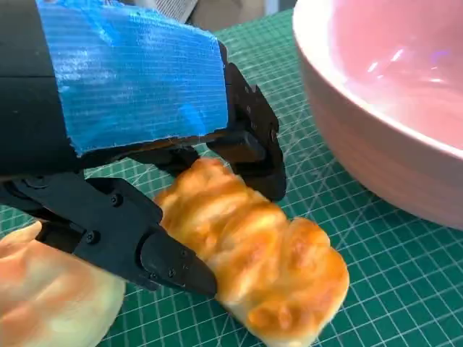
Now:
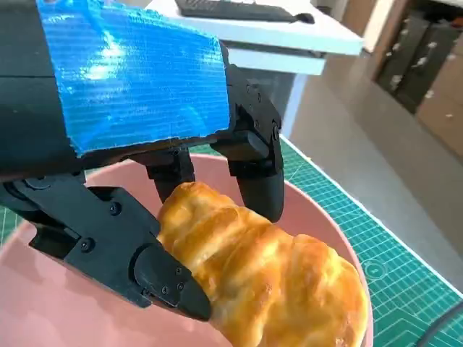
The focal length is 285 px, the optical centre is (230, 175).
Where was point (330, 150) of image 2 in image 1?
out of view
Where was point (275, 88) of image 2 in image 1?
out of view
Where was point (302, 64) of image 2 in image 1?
out of view
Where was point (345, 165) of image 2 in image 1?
out of view
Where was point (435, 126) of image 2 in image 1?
out of view
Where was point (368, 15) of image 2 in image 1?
out of view
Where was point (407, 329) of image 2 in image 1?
out of view
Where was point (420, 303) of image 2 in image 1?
out of view
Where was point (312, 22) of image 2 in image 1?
out of view
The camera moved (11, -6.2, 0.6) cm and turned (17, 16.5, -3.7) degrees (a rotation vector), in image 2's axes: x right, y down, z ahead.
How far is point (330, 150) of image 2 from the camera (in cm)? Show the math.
Match in image 1: out of view, so can't triangulate
Depth ≈ 177.1 cm
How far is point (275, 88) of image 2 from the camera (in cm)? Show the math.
Match in image 1: out of view, so can't triangulate
Depth ≈ 118.9 cm
